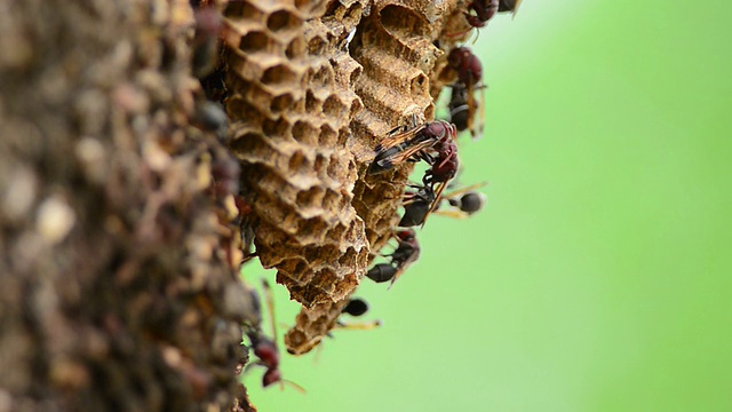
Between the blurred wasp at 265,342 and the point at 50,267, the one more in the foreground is the point at 50,267.
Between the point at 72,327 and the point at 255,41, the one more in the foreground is the point at 72,327.
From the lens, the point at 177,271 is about 107 mm away.
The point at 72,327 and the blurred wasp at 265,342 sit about 42 mm from each other.
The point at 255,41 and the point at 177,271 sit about 25 mm from each other.
